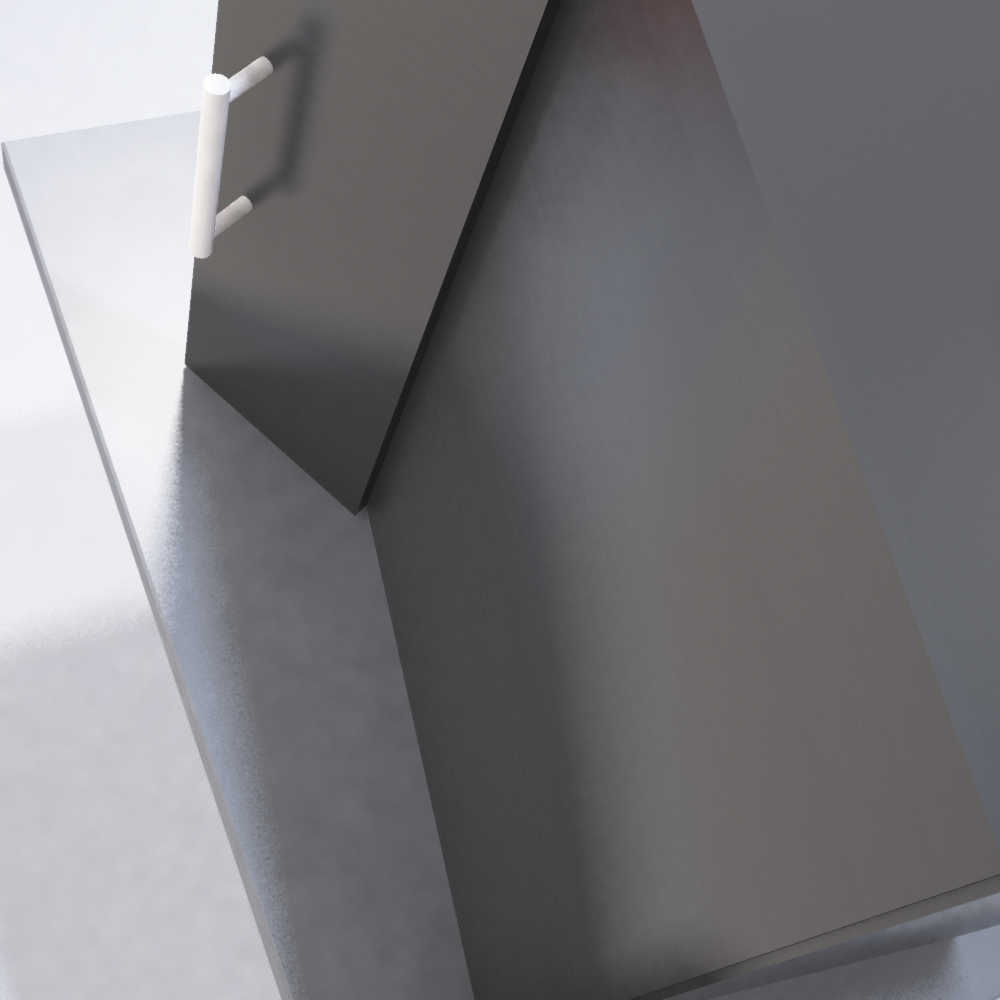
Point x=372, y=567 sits 33 inches from the camera.
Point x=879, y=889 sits 14 inches from the camera.
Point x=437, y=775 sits 30 inches from the camera.
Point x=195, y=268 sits 30 inches from the camera.
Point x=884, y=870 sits 14 inches from the camera.
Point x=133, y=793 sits 59 inches from the camera.
